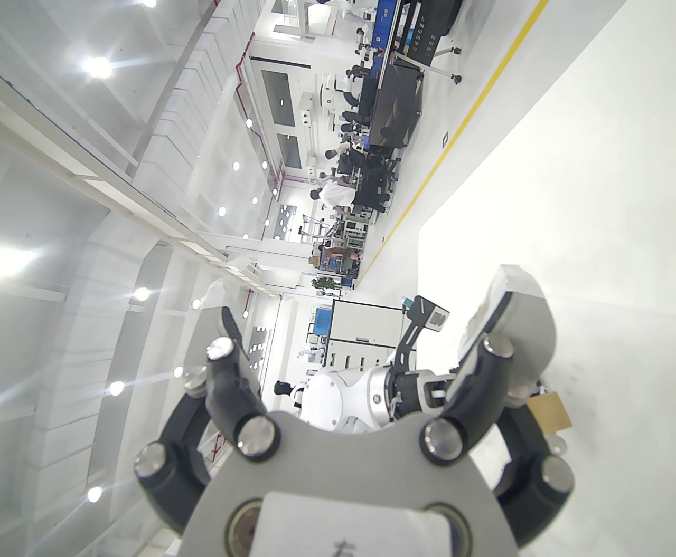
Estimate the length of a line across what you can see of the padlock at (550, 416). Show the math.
True span ≈ 3.6 cm
Opposite edges: (540, 394), (558, 431)
Span in pixels = sqrt((558 - 540)^2 + (431 - 394)^2) = 41 px
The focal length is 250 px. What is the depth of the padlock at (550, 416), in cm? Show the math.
Distance from the camera = focal length * true span / span in pixels = 250 * 3.6 / 41 = 22.0 cm
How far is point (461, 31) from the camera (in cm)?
246.2
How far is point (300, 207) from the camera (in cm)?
654.0
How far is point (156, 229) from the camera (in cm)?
341.3
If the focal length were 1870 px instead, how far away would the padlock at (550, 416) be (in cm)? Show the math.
Distance from the camera = focal length * true span / span in pixels = 1870 * 3.6 / 41 = 164.2 cm
